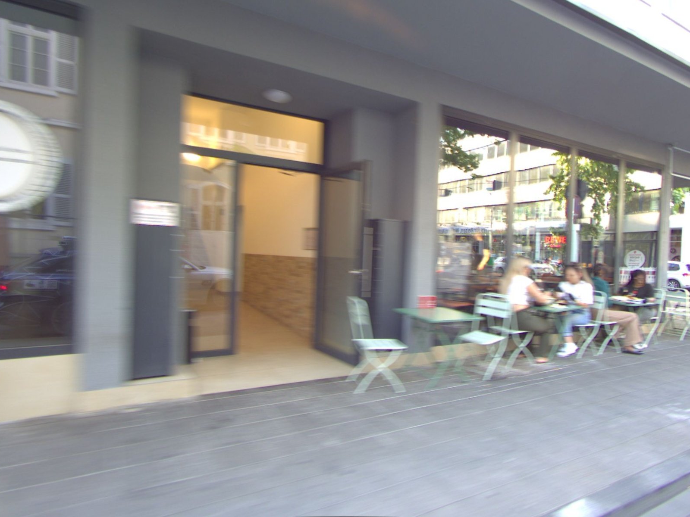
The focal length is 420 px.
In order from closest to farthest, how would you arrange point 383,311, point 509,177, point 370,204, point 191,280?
point 383,311 → point 370,204 → point 509,177 → point 191,280

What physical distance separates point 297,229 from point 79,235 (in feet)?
11.6

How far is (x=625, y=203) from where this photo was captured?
853 centimetres

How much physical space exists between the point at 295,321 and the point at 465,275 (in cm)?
270

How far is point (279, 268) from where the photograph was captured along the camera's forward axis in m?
7.39

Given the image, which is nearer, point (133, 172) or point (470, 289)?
point (133, 172)

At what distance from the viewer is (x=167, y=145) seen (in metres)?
4.16

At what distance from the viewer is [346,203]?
826 centimetres

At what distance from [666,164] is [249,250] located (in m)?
8.42

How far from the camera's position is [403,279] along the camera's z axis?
204 inches

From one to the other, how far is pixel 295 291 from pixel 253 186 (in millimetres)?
2936

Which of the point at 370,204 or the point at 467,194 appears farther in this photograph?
the point at 467,194

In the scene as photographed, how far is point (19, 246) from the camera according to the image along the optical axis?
333 inches

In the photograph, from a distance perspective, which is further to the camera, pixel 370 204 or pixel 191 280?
pixel 191 280

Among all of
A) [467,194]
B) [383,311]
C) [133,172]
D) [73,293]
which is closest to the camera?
[73,293]

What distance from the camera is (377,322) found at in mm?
5092

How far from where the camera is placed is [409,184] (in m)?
5.19

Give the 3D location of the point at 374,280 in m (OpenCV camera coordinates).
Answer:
(0.36, 0.26, 5.12)

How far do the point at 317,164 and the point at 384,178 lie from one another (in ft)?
3.38

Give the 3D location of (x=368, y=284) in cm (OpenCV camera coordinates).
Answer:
(29, 31, 518)

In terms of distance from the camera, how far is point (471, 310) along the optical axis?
17.8ft

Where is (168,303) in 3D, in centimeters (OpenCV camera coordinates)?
(-162, 39, 392)

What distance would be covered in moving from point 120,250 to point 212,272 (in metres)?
8.62
